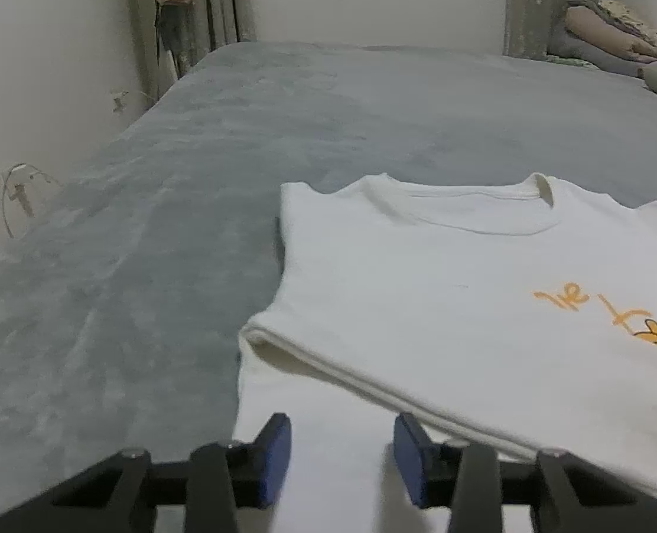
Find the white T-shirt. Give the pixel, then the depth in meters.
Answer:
[481,293], 0.238 meters

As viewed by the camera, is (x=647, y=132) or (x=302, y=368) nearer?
(x=302, y=368)

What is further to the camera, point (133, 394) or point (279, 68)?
point (279, 68)

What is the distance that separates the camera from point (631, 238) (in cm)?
28.6

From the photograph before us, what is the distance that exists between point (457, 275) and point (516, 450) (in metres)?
0.120

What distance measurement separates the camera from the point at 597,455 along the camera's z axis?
14.4 centimetres

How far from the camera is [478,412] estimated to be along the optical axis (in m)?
0.170

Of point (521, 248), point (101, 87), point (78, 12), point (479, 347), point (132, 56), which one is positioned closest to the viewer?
point (479, 347)

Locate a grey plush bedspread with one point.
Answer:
(126, 268)

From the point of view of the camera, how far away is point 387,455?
0.158 metres

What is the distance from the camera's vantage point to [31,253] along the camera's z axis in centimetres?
28.9

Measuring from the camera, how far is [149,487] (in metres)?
0.086

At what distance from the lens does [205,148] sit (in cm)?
45.5

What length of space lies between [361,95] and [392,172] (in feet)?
1.096

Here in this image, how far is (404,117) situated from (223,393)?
46.9 centimetres

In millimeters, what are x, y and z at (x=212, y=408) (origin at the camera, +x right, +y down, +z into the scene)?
(-50, 60, 177)

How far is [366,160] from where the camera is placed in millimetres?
417

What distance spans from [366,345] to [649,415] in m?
0.141

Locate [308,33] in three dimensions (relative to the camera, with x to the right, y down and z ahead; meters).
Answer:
(-0.116, -1.262, 2.140)
